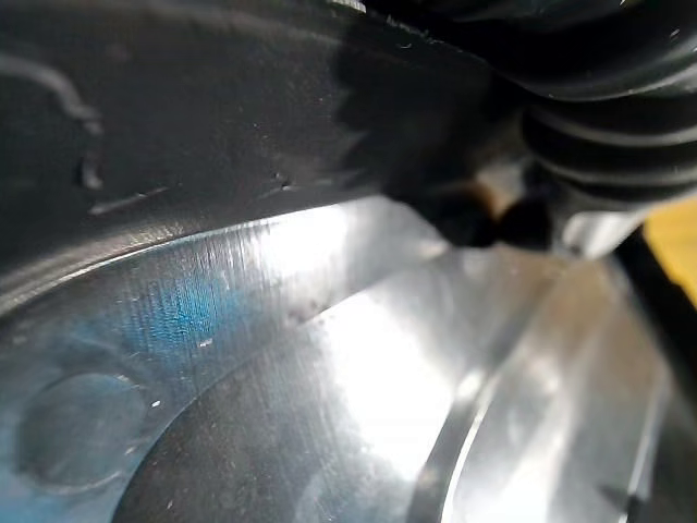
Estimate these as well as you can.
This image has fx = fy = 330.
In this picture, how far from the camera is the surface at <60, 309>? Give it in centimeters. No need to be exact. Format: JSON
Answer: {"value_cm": 5}
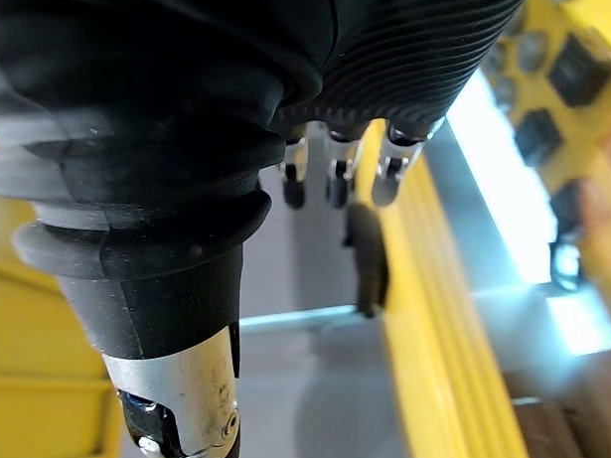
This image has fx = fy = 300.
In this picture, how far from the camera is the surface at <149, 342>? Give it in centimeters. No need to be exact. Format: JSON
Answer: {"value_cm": 7}
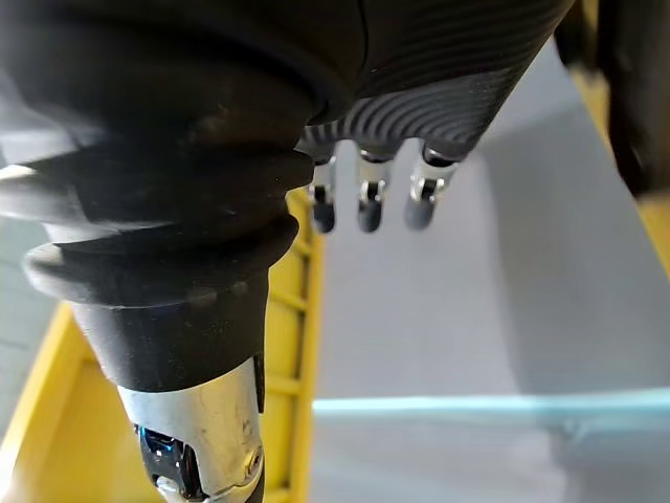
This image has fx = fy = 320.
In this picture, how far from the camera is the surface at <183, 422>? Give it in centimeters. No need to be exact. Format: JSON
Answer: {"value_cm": 8}
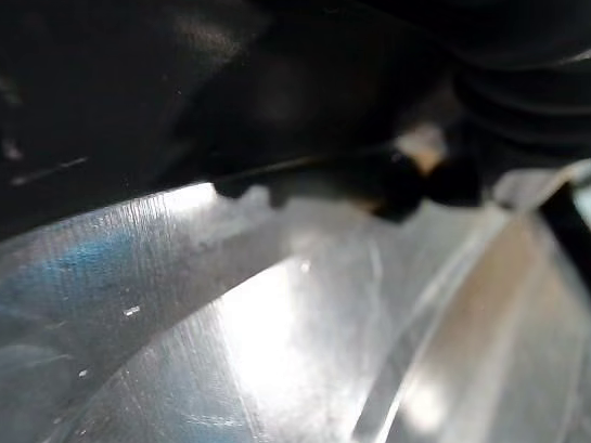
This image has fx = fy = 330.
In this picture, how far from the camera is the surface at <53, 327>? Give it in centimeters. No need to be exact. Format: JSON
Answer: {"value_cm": 7}
